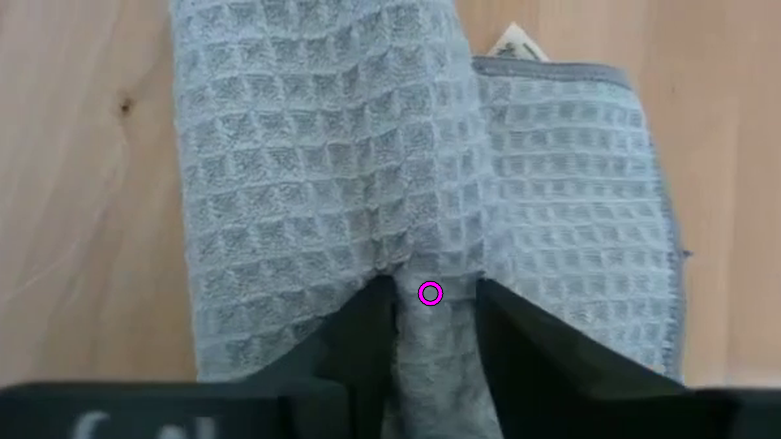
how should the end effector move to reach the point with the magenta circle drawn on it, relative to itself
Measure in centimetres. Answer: Left: 0.1 cm; up: 0.6 cm; back: 0.4 cm
